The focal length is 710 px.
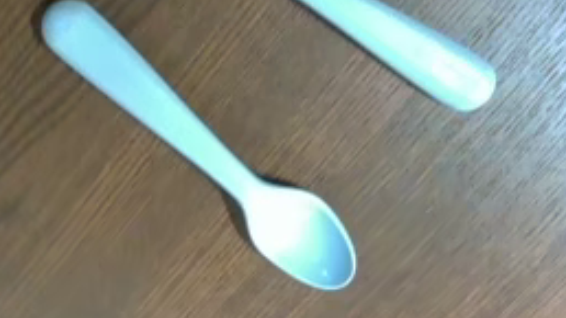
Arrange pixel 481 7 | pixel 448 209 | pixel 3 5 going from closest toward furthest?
pixel 3 5 < pixel 481 7 < pixel 448 209

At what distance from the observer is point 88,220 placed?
288mm

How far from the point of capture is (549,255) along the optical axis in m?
0.328

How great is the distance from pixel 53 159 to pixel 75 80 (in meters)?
0.034

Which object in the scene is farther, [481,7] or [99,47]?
[481,7]

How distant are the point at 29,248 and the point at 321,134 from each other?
13.0 cm

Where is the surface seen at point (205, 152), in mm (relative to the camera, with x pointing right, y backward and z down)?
(-31, -279, -3)

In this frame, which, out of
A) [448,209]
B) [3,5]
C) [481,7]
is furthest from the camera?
[448,209]

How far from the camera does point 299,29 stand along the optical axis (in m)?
0.272

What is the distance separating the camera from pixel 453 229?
316 mm

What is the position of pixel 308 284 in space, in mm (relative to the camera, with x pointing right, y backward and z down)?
(10, -315, 54)

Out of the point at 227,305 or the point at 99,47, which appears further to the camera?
the point at 227,305

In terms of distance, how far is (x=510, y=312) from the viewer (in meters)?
0.337

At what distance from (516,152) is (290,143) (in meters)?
0.093

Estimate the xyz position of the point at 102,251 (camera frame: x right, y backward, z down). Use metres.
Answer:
(-0.077, -0.294, 0.039)

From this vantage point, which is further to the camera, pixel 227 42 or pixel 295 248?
pixel 295 248

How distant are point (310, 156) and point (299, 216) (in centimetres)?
2.5

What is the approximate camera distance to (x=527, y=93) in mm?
297

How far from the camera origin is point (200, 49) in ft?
0.882

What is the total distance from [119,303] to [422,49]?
0.164 metres

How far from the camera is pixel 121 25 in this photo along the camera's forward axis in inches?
10.27

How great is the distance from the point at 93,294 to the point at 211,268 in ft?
0.173

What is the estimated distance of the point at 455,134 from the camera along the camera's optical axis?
29.9cm
